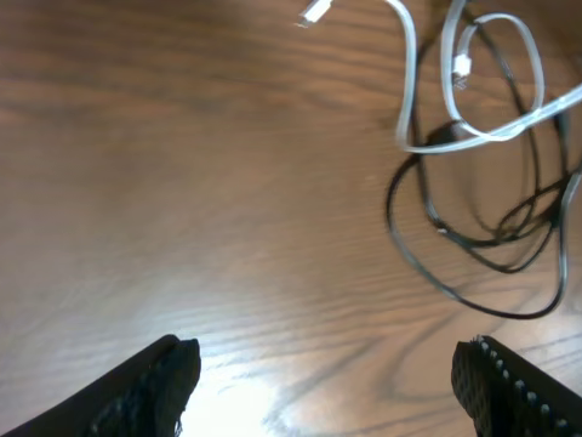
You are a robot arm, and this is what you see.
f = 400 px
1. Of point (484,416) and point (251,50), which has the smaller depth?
Point (484,416).
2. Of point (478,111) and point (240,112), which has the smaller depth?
Point (240,112).
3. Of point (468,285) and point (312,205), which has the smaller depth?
Point (312,205).
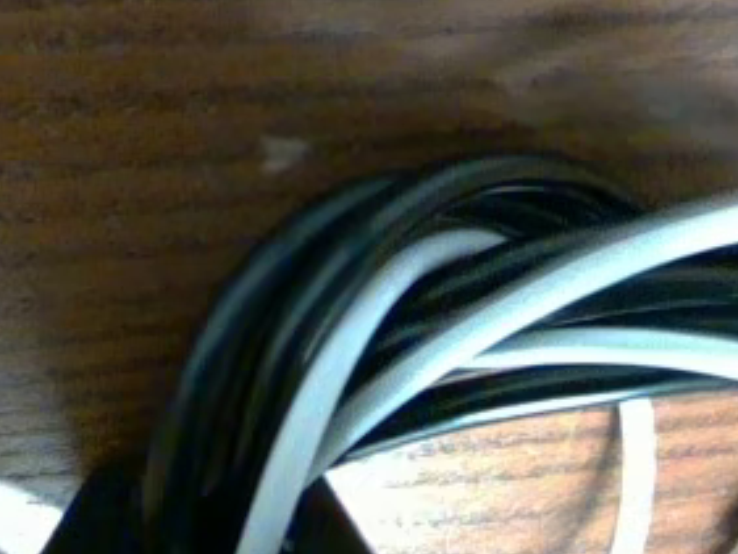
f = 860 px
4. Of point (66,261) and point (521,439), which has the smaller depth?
Point (66,261).
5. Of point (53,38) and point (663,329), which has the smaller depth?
Point (53,38).
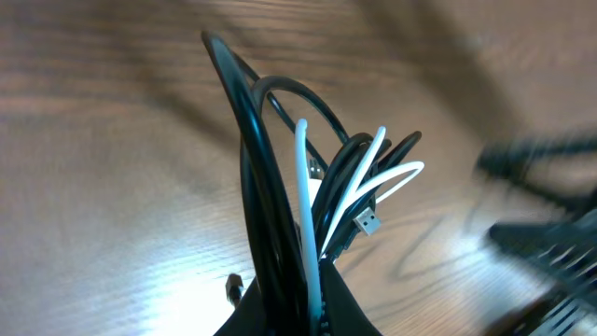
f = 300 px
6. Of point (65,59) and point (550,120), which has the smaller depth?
Point (65,59).
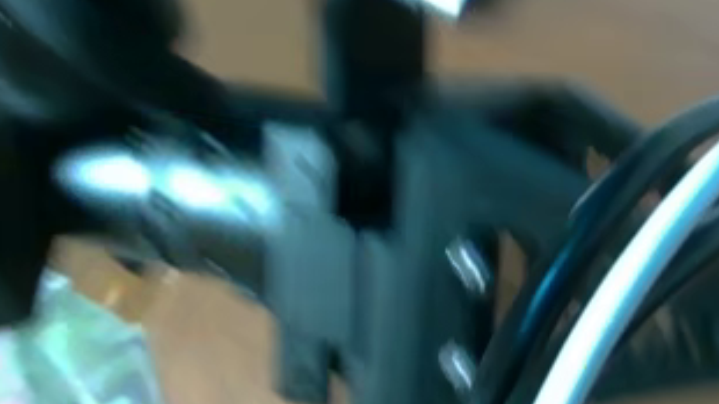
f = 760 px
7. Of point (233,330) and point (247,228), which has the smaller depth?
Point (247,228).
